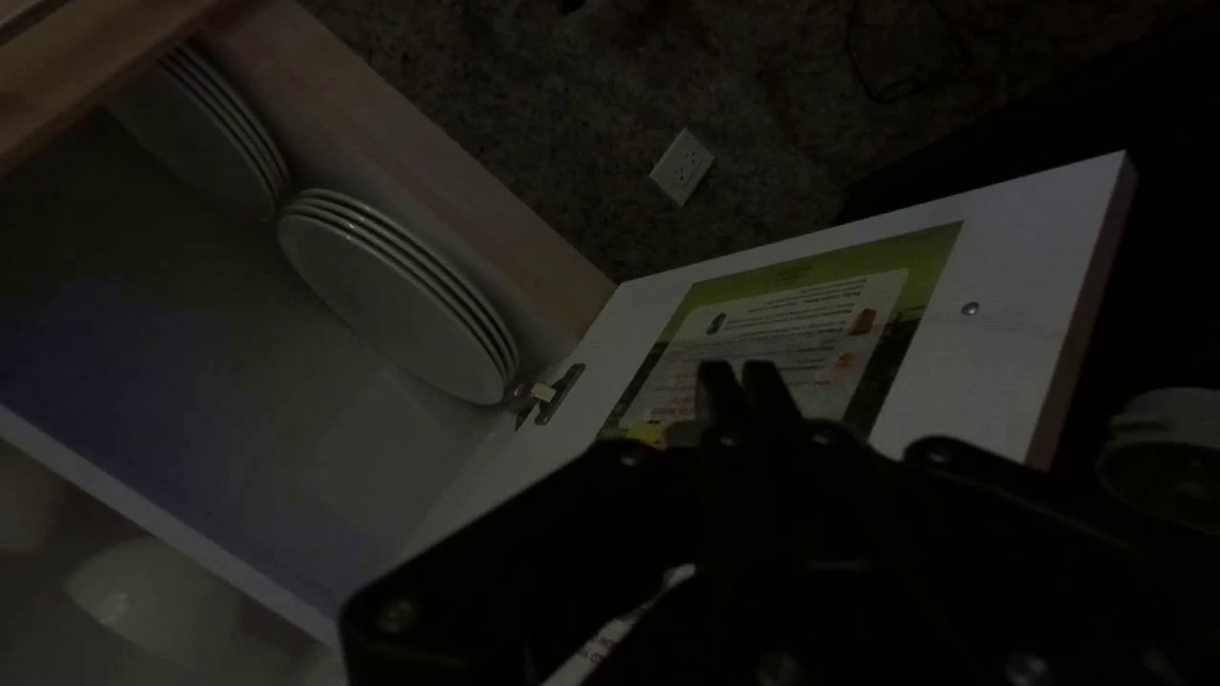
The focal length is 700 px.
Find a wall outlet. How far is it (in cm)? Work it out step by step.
Pixel: (684, 169)
Edges: (663, 154), (700, 181)
Size in the image = √((700 - 663)² + (181 - 154)²) = 46 px
Physical size ≈ 7.0 cm
Distance = focal length × physical size / size in the image = 700 × 7.0 / 46 = 106.5 cm
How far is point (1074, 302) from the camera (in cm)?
27.6
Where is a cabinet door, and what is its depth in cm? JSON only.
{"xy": [1040, 257], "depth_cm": 30.4}
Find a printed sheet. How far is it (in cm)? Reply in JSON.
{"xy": [791, 315], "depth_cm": 41.4}
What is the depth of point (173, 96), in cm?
56.5
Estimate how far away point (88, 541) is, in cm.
62.0
